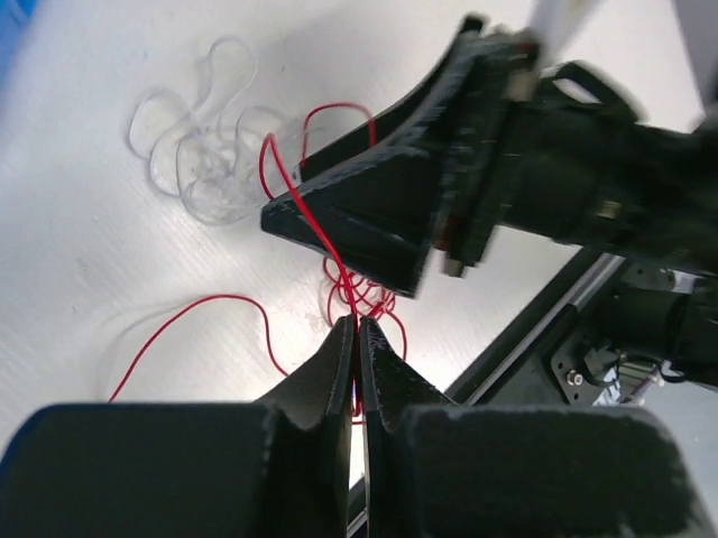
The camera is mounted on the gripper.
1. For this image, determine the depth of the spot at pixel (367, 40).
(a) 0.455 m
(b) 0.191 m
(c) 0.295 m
(c)
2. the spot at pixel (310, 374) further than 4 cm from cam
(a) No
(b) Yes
(b)
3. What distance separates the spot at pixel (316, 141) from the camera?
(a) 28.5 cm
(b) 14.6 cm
(a)
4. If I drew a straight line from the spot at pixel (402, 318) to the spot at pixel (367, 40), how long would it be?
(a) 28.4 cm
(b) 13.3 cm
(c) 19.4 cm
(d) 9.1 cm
(c)
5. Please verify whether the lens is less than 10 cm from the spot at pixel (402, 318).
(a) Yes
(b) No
(b)
